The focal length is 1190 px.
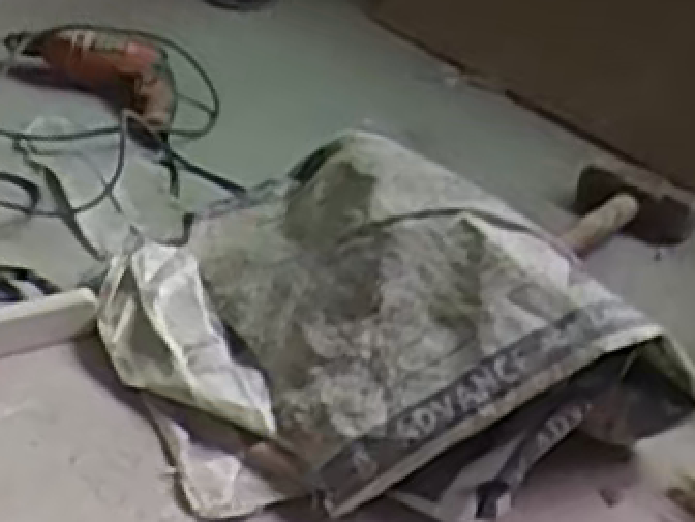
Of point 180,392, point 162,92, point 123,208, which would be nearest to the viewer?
point 180,392

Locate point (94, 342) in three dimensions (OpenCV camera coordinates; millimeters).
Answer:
(-237, 77, 1106)

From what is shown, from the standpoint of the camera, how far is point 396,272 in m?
1.08

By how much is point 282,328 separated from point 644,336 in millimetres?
321

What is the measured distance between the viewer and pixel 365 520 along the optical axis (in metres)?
0.96

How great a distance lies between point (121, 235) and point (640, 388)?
1.908ft

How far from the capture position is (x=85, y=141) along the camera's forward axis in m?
1.46

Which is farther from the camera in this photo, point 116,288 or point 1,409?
point 116,288

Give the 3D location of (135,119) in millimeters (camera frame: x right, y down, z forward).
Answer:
(-268, -179, 1494)

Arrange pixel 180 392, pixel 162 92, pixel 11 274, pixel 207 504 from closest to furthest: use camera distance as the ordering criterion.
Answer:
pixel 207 504 → pixel 180 392 → pixel 11 274 → pixel 162 92

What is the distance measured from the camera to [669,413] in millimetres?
1065

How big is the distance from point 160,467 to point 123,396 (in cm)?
9.8

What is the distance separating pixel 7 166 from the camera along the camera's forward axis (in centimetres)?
140.4

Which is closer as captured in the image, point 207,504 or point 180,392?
point 207,504

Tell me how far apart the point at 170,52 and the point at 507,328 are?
89.9 cm

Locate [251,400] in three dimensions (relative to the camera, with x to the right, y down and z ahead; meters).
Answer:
(-0.084, 0.122, 1.034)

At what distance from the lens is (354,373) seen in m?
1.01

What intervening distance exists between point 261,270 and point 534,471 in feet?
1.11

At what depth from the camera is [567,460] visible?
1029 mm

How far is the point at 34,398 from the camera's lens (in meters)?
1.04

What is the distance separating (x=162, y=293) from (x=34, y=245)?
19.0 centimetres

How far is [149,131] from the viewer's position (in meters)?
1.52

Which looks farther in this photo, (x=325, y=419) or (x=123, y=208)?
(x=123, y=208)
